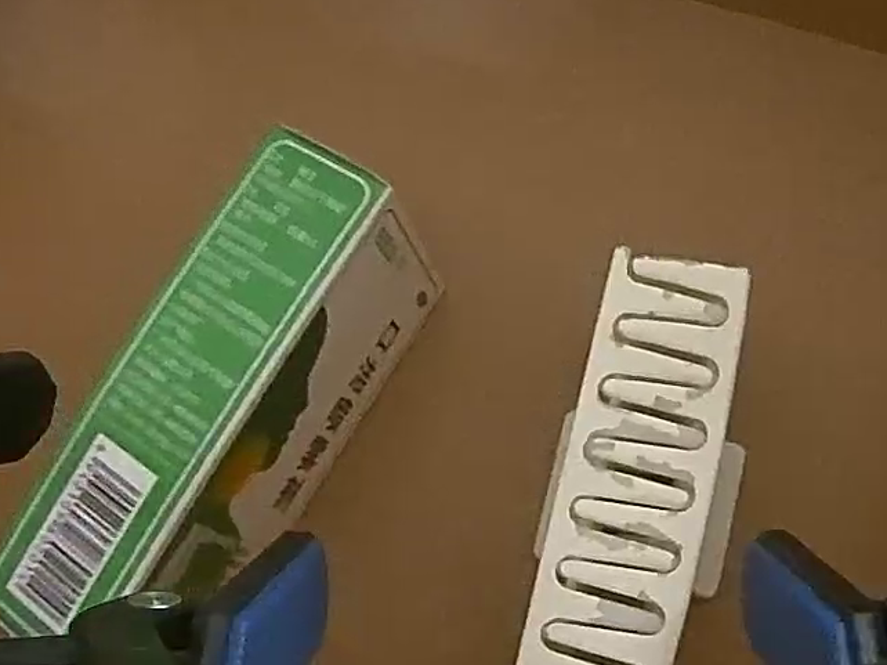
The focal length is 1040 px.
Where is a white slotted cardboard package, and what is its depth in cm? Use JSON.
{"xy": [645, 467], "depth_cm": 18.8}
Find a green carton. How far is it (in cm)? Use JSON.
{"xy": [207, 369], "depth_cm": 18.9}
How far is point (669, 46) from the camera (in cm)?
25.8
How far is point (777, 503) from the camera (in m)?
0.225
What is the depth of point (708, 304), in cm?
19.3
